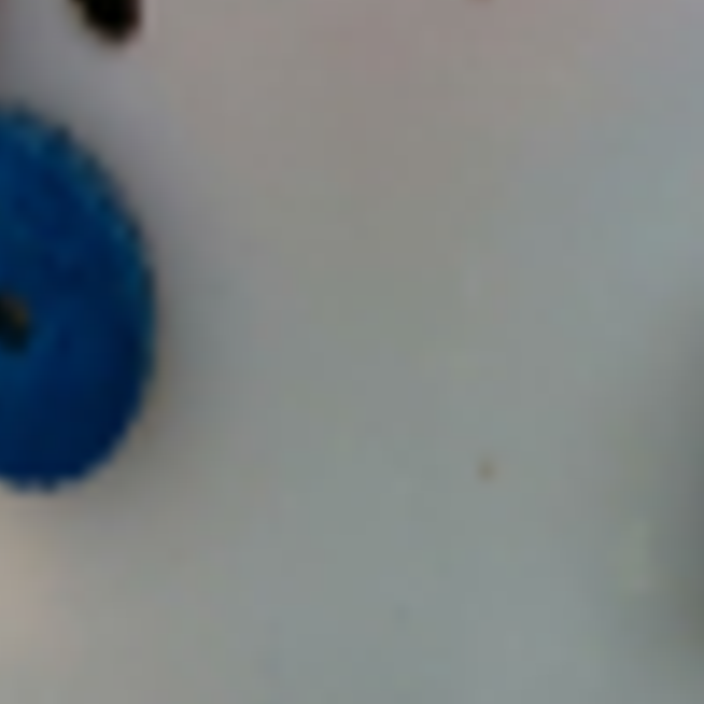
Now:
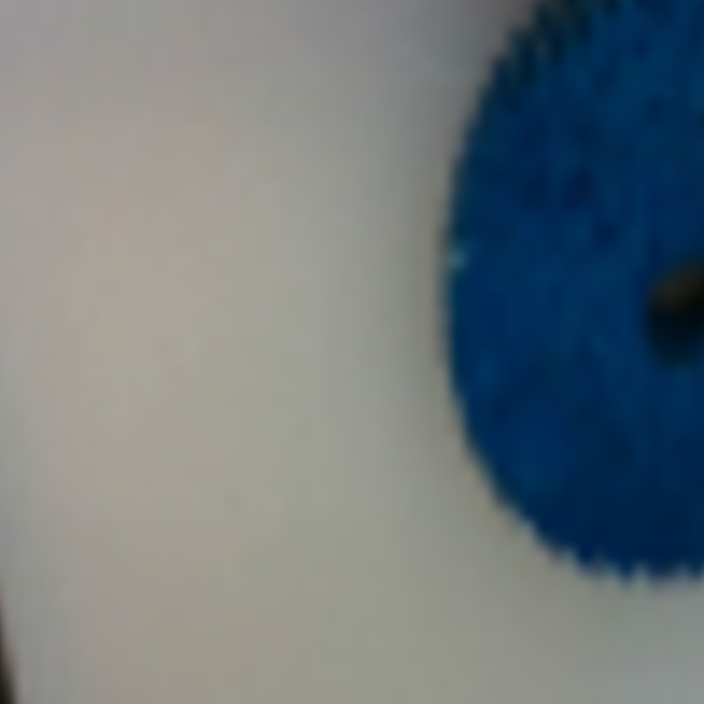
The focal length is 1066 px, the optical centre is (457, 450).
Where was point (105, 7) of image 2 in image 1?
out of view
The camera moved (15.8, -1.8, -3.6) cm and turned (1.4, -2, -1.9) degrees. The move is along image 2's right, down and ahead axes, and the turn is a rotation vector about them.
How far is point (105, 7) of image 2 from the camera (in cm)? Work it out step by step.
In image 1: out of view, so can't triangulate
Depth by eye ≈ 23.4 cm
